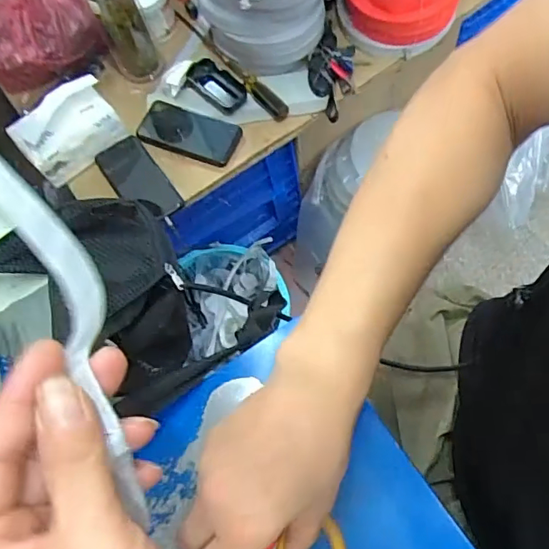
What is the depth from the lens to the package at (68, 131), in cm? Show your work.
Opposite edges: (30, 162), (106, 100)
True span across the line of sight ≈ 15.3 cm
Span in the image = √((106 - 30)² + (162 - 100)²) = 98 px
Focal length ≈ 500 px
Depth = focal length · true span / span in the image = 500 · 15.3 / 98 = 78.1 cm
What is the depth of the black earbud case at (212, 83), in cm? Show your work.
Opposite edges: (190, 65), (242, 106)
True span across the line of sight ≈ 10.9 cm
Span in the image = √((242 - 190)² + (106 - 65)²) = 66 px
Depth = focal length · true span / span in the image = 500 · 10.9 / 66 = 82.6 cm
